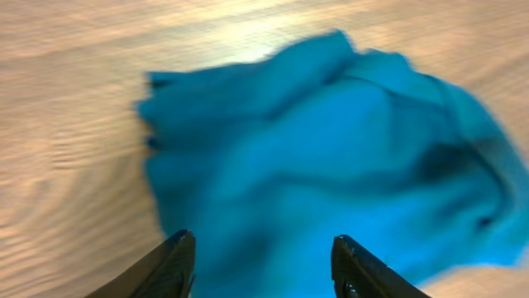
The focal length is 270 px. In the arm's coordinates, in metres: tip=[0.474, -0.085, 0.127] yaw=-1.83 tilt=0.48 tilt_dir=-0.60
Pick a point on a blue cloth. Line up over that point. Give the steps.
Blue cloth: at (318, 143)
Spot straight below the gripper: (241, 197)
Offset right in the picture ~ 0.059 m
Offset up in the picture ~ 0.037 m
Picture right, in the arm's axes = (cos(yaw), sin(yaw)) = (cos(-1.83), sin(-1.83)) = (-0.256, -0.967)
Picture up, in the arm's axes = (-sin(yaw), cos(yaw)) = (0.967, -0.256)
Move = offset right * picture right + offset up * picture up = 0.059 * (-0.256, -0.967) + 0.037 * (0.967, -0.256) = (0.021, -0.067) m
New position = tip + move = (0.474, -0.085) + (0.021, -0.067) = (0.495, -0.152) m
Distance to move = sqrt(0.021**2 + (-0.067)**2) = 0.070 m
Lined up before the move (within 0.02 m)? 0.070 >= 0.02, so no
